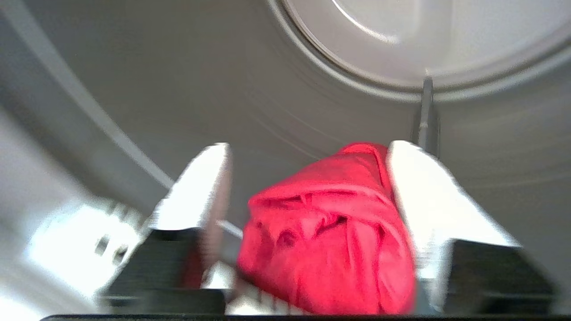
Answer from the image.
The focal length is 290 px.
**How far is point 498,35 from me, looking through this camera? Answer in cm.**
51.1

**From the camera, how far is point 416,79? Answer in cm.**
55.3

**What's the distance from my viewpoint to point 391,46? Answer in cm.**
59.6

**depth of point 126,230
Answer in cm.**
17.0

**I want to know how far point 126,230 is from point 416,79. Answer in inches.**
21.6

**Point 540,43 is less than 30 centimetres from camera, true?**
No

